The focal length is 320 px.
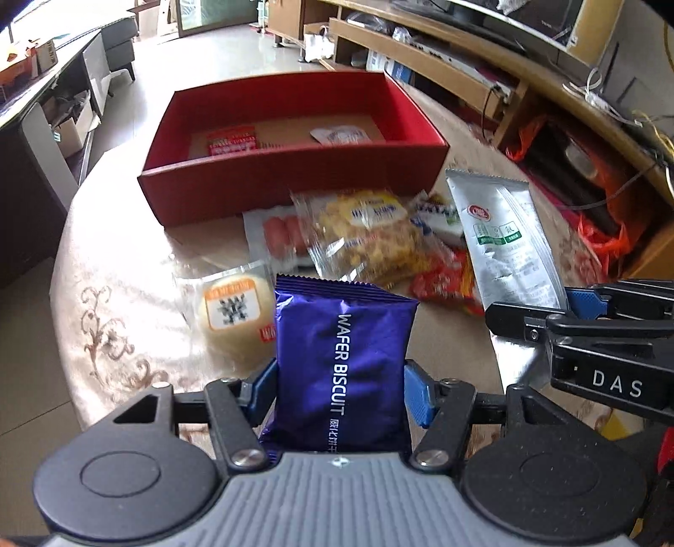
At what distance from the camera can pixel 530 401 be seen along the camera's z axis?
0.261ft

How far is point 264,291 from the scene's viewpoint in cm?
19.9

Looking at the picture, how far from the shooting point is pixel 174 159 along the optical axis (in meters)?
0.289

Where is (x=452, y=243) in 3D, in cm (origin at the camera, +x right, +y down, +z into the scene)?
(9.7, -4.2, 25.6)

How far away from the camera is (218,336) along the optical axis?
0.607ft

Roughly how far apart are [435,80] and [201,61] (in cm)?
137.9

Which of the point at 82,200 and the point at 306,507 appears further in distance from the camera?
the point at 82,200

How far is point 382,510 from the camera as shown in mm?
45

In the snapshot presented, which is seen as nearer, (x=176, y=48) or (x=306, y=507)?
(x=306, y=507)

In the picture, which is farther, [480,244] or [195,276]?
[195,276]

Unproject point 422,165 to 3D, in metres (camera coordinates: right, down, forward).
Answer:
(0.079, -0.120, 0.274)

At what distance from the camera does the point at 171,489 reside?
0.044 metres

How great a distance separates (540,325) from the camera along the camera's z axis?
119 millimetres

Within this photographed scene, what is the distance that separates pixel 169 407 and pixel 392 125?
380mm

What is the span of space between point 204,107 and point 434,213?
0.306 meters

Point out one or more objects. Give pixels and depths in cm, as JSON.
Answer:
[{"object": "matt red cardboard box", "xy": [290, 168], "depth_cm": 24.6}, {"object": "desk", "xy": [113, 269], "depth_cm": 23.7}]

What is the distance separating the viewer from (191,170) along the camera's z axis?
0.714ft

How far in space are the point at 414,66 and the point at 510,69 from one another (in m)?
0.255
